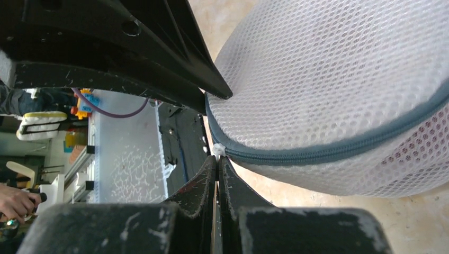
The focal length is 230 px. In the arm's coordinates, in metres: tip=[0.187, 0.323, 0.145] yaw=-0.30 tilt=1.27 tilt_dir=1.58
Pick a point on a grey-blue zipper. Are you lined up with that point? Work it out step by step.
Grey-blue zipper: at (317, 154)
Going straight down, the gripper lands at: (307, 172)
Offset right in the image ≈ 0.064 m
Offset up in the image ≈ -0.002 m
Image right, in the arm's axes = (cos(yaw), sin(yaw)) = (cos(-0.30), sin(-0.30)) = (0.955, -0.296)
Image up, in the arm's axes = (-sin(yaw), cos(yaw)) = (0.296, 0.955)
Move = offset right · image right + offset up · image up = 0.064 · (0.955, -0.296) + (-0.002) · (0.296, 0.955) = (0.061, -0.021) m
Target = tip + move = (0.187, 0.323) + (0.061, -0.021) = (0.248, 0.302) m
Length of the move = √(0.061² + (-0.021)²) = 0.065 m
Lined up (within 0.02 m)? 0.065 ≥ 0.02, so no
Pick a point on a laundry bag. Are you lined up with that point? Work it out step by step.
Laundry bag: at (331, 123)
Going straight down, the gripper lands at: (307, 172)
Offset right in the image ≈ 0.069 m
Offset up in the image ≈ 0.013 m
Image right, in the arm's axes = (cos(yaw), sin(yaw)) = (cos(-0.30), sin(-0.30)) = (0.955, -0.296)
Image up, in the arm's axes = (-sin(yaw), cos(yaw)) = (0.296, 0.955)
Move = offset right · image right + offset up · image up = 0.069 · (0.955, -0.296) + 0.013 · (0.296, 0.955) = (0.070, -0.008) m
Target = tip + move = (0.187, 0.323) + (0.070, -0.008) = (0.257, 0.315) m
Length of the move = √(0.070² + (-0.008)²) = 0.070 m
Lined up (within 0.02 m)? 0.070 ≥ 0.02, so no
